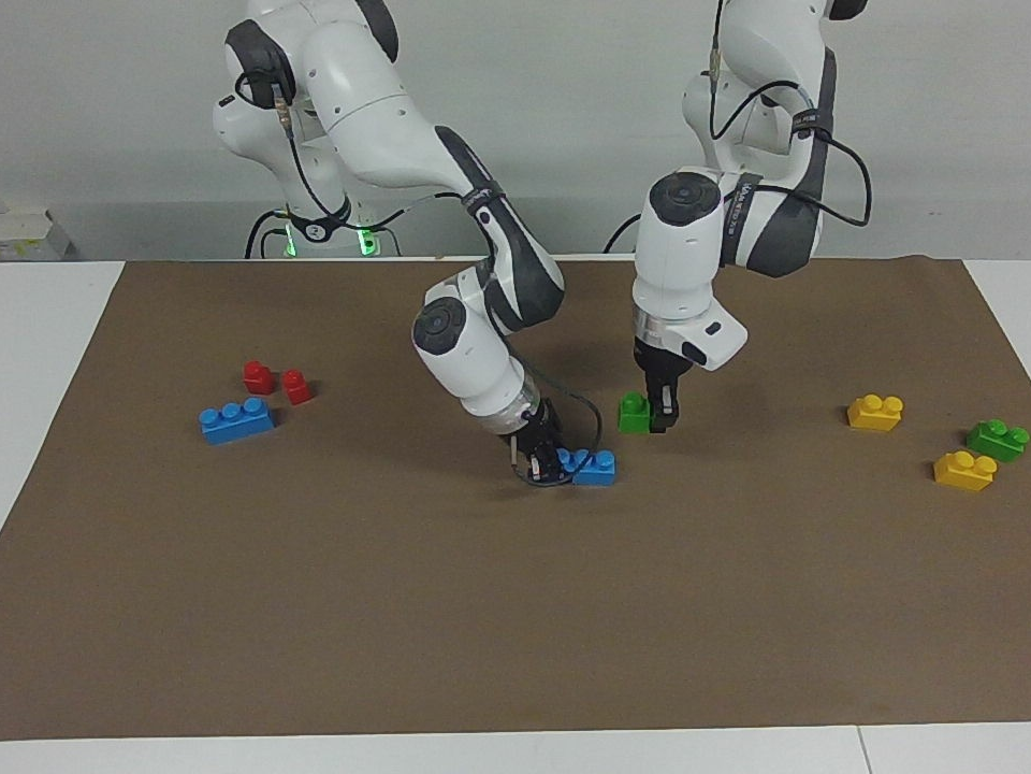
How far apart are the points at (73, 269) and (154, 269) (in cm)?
14.5
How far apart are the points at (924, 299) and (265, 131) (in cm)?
118.8
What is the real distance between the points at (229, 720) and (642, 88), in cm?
157.7
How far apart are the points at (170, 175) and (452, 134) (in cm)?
139.1
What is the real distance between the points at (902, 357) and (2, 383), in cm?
148.0
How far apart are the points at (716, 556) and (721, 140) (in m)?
0.74
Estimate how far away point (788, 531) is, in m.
0.93
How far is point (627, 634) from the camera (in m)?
0.85
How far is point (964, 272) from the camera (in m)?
1.25
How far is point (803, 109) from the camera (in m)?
0.70
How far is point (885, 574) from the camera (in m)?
0.90
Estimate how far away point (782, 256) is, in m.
0.69
